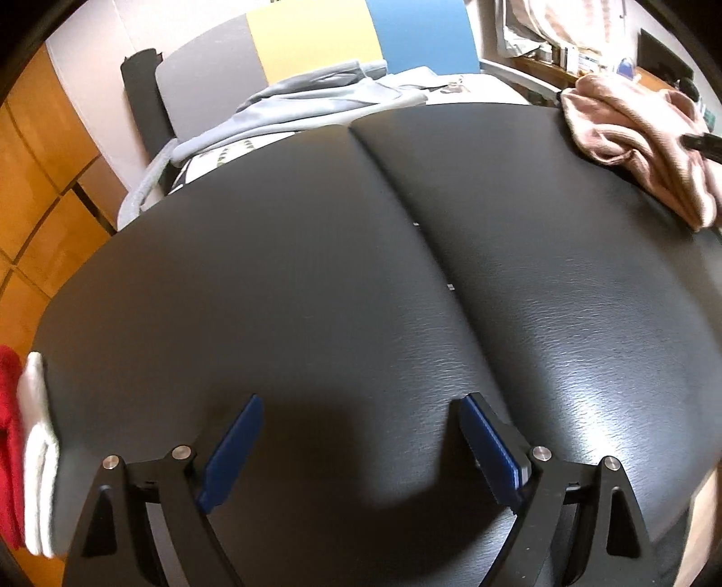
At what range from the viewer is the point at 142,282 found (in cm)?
22.8

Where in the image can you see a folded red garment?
(9,429)

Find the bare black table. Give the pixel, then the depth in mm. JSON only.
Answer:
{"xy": [361, 271], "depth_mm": 175}

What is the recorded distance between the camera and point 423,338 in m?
0.14

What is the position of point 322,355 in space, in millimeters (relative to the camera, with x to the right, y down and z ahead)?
(-20, 22, 151)

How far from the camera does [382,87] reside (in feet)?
1.88

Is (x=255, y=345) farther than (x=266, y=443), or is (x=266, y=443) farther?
(x=255, y=345)

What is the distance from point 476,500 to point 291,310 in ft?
0.49

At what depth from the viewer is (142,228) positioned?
0.971 feet

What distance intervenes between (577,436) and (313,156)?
34.2cm

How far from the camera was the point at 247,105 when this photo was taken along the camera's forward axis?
24.98 inches

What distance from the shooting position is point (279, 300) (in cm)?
17.6

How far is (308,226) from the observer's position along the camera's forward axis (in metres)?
0.21

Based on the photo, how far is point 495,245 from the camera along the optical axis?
0.17m

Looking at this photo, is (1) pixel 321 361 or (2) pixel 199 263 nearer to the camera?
(1) pixel 321 361

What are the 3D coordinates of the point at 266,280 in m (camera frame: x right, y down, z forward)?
(-0.066, -0.025, 0.188)

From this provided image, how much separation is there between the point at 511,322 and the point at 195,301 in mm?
222

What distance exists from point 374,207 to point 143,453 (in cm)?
25.8

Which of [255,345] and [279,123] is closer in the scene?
[255,345]
